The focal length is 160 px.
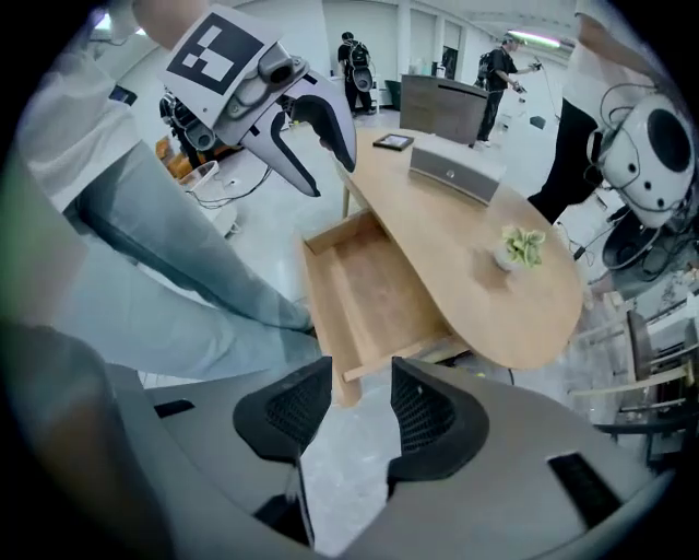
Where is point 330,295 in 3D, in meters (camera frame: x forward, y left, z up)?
(0.391, 0.069, -0.040)

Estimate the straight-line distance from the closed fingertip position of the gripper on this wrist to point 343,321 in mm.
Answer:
264

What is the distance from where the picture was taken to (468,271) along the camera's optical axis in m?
0.255

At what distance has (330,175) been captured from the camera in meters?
1.226

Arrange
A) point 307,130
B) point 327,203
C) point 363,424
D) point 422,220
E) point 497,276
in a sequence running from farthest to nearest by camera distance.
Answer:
point 307,130
point 327,203
point 363,424
point 422,220
point 497,276

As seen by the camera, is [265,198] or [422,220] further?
[265,198]

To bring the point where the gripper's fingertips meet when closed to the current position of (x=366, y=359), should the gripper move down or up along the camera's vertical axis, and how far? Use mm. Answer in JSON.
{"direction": "down", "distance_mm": 116}

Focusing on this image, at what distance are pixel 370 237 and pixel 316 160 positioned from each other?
4.973 ft

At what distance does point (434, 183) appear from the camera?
1.232 feet

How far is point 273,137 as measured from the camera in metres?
0.111

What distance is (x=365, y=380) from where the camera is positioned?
1.884 ft

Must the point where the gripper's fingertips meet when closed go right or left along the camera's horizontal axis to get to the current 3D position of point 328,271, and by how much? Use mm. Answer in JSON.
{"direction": "left", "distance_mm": 75}

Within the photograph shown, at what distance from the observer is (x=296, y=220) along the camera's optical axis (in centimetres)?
99.6

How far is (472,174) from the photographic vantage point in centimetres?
30.6

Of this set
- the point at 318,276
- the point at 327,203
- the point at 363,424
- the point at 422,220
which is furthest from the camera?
the point at 327,203

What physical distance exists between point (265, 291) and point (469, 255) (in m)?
0.501

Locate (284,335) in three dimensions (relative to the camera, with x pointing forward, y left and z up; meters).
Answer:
(0.476, 0.235, -0.177)

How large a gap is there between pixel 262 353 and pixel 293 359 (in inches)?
5.12

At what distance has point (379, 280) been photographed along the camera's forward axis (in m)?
0.395

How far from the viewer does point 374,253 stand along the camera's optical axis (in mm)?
428

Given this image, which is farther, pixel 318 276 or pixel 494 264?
pixel 318 276

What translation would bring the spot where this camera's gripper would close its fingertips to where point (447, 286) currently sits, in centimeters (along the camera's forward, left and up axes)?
(14.0, -14.9, 4.2)

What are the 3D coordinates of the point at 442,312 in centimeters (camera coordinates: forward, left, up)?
(22.9, -12.6, -5.0)

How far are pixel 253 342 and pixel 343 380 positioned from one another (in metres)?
0.232

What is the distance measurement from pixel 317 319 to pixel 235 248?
40.07 inches

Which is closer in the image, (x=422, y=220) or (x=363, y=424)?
(x=422, y=220)

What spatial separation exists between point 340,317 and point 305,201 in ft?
3.337
